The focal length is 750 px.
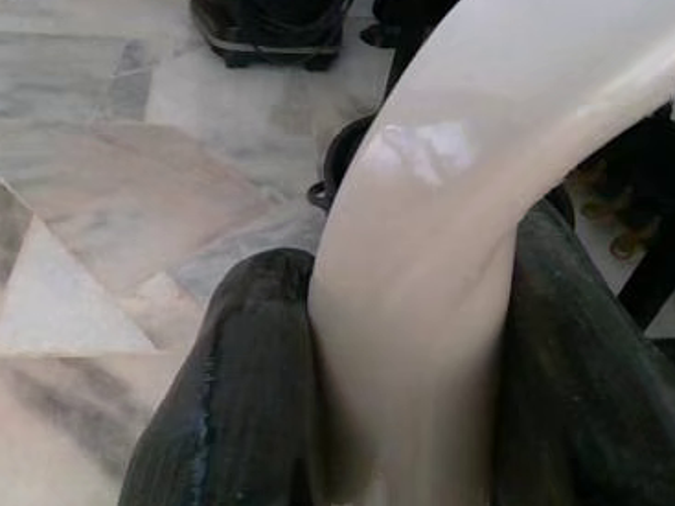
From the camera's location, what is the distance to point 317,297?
7.3 cm

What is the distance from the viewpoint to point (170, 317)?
94.5 centimetres

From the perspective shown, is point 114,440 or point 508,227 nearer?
point 508,227

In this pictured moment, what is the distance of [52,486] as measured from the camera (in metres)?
0.774

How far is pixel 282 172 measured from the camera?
1.196 meters

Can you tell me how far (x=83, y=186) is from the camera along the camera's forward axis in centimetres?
109.4

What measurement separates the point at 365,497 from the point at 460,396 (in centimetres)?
1.8

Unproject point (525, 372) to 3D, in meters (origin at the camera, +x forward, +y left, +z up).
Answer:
(0.069, -0.017, -0.011)

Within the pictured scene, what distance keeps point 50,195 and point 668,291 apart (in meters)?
0.821

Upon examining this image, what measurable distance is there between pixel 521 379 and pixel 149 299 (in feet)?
3.055

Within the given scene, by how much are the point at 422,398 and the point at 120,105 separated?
50.11 inches

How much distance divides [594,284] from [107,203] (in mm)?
1069

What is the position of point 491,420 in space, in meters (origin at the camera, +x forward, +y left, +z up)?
(0.077, -0.016, -0.017)

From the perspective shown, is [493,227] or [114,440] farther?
[114,440]

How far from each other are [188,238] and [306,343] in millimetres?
1005

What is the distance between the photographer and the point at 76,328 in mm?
910

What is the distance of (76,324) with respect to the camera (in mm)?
915

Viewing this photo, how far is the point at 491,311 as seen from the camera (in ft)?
0.224

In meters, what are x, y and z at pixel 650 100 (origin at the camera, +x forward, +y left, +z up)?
(0.063, -0.025, 0.013)

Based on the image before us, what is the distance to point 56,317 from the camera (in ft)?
3.006

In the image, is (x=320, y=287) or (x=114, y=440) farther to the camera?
(x=114, y=440)
